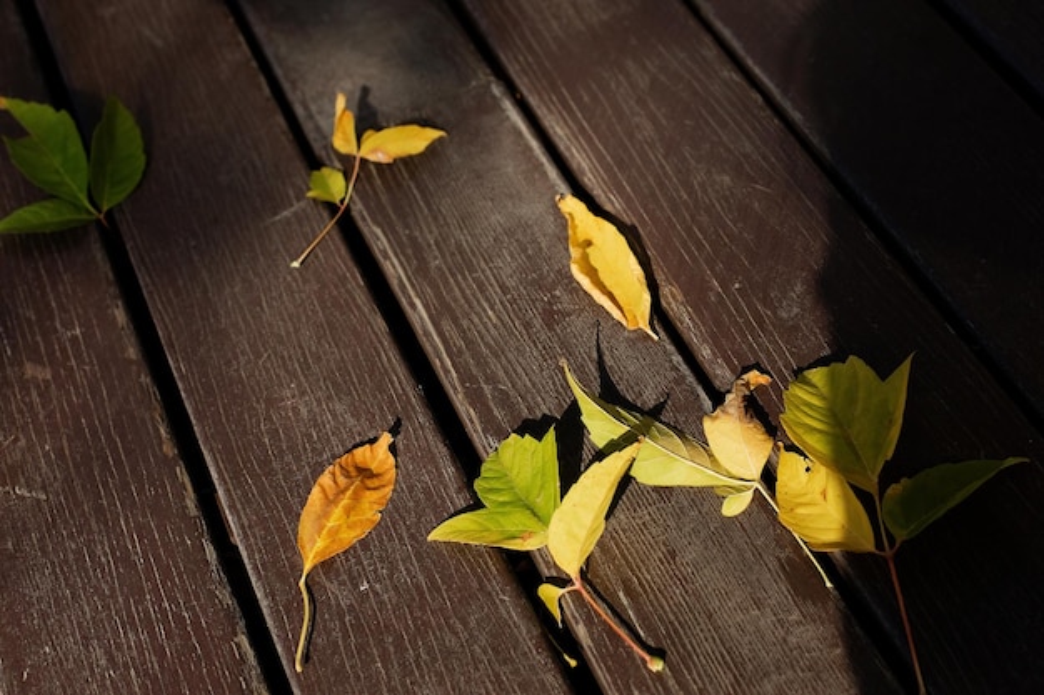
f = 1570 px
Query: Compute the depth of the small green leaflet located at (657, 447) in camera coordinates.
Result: 54.6 centimetres.
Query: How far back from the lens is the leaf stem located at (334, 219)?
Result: 62.4 centimetres.
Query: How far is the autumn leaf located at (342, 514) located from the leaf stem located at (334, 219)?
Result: 12.9 centimetres.
